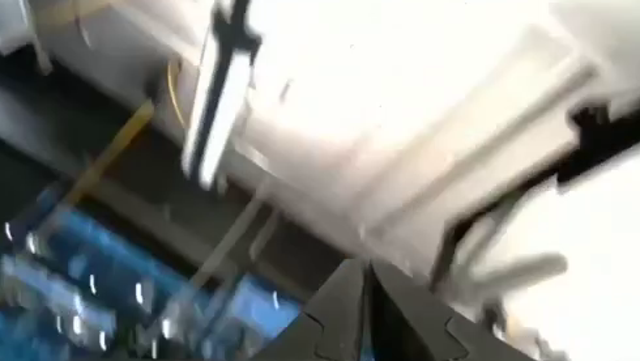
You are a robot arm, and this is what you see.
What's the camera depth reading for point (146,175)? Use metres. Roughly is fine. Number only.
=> 3.6
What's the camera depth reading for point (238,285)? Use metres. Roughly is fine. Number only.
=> 3.6
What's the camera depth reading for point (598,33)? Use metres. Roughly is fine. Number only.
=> 1.8
